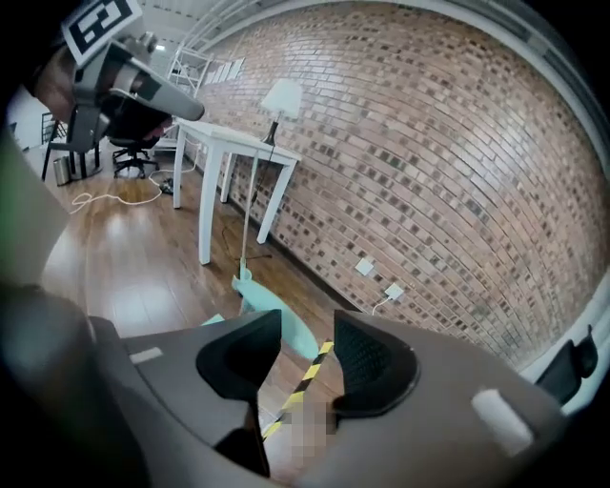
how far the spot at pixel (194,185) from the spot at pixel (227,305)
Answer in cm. 162.5 cm.
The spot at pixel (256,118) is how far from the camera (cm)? 100.7 cm.
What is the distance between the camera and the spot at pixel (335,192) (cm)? 86.3 cm.
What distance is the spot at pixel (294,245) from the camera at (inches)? 45.0 in.
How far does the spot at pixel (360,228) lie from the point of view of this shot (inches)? 33.2 in.
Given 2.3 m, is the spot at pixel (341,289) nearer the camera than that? Yes.
